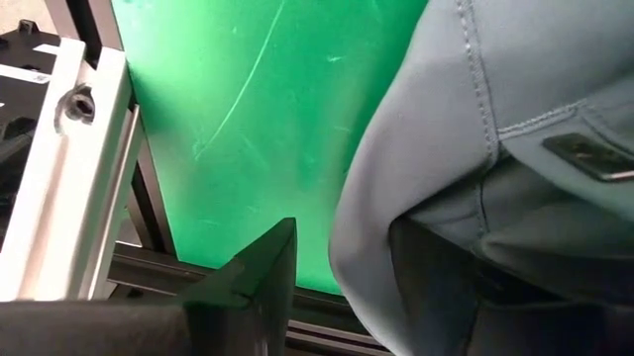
[request] What is the distance between the camera and point (572, 206), in m?
[reply] Approximately 0.080 metres.
[request] What's the camera depth reading for point (515, 148), in m?
[reply] Approximately 0.077 metres.
[request] I'd like the distance from the camera to point (560, 107). (Unit: m)
[reply] Approximately 0.072 metres.
[request] Would you say point (366, 84) lies more than 0.1 metres from where the camera is? True or false?
[reply] False.
[request] distance camera point (97, 175)
(Unit: m)
[reply] Approximately 0.094 metres.
[request] Could you estimate how far point (240, 58) is from the camera, in m?
[reply] Approximately 0.087 metres.
